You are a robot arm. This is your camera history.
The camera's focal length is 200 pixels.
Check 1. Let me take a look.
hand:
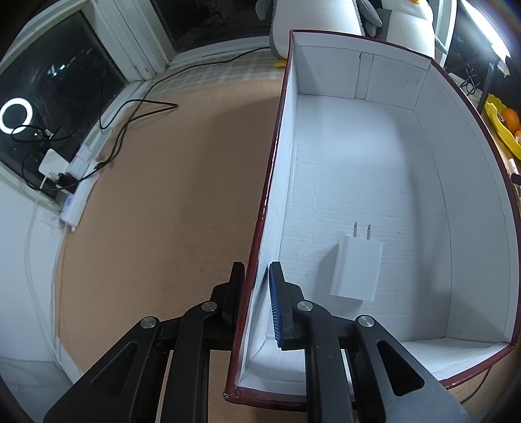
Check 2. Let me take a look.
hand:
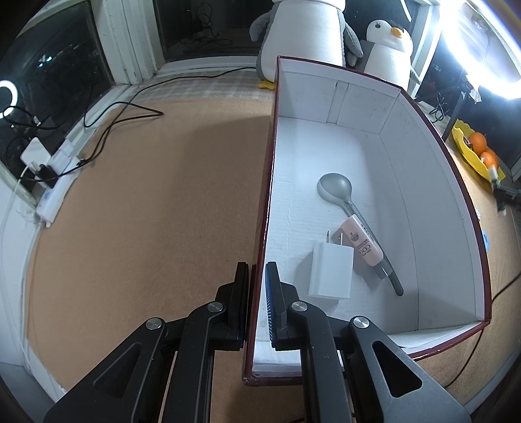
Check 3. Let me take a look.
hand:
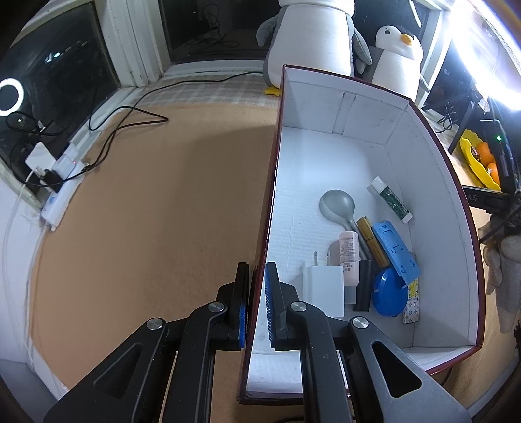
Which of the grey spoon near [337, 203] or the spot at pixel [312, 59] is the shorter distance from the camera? Between the spot at pixel [312, 59] and the grey spoon near [337, 203], the nearer to the camera turns out to be the grey spoon near [337, 203].
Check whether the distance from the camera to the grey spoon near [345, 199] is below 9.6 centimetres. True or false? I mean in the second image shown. False
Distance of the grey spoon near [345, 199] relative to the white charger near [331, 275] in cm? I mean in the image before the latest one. The Euclidean distance from the white charger near [331, 275] to the grey spoon near [345, 199] measures 9.7 centimetres.
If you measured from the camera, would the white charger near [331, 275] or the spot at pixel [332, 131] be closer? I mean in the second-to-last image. When the white charger near [331, 275] and the spot at pixel [332, 131] are compared by distance to the camera, the closer is the white charger near [331, 275].
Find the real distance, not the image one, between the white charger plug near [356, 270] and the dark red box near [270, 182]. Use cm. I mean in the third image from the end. The vector from the white charger plug near [356, 270] to the dark red box near [270, 182] has a length of 9.6 centimetres.
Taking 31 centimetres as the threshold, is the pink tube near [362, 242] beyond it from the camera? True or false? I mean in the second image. False
